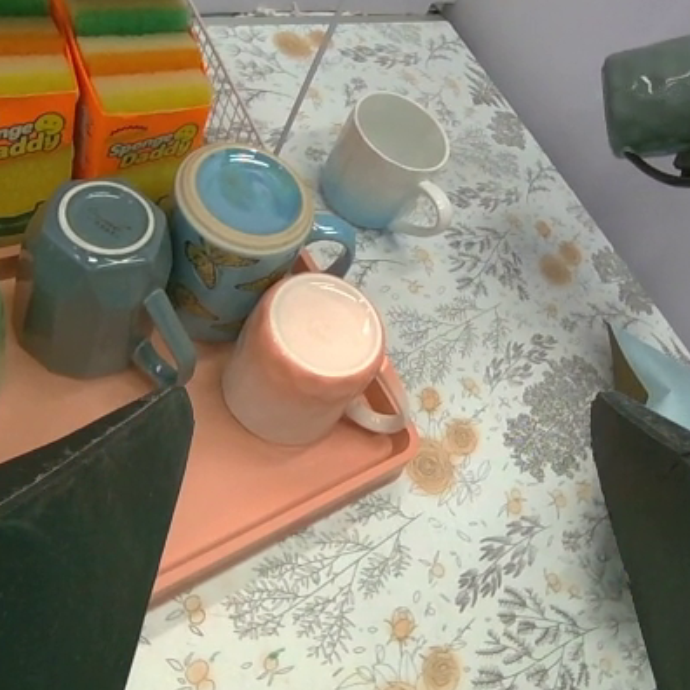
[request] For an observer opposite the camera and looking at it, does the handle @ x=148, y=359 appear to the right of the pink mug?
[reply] yes
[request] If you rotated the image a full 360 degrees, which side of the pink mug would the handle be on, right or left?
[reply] left
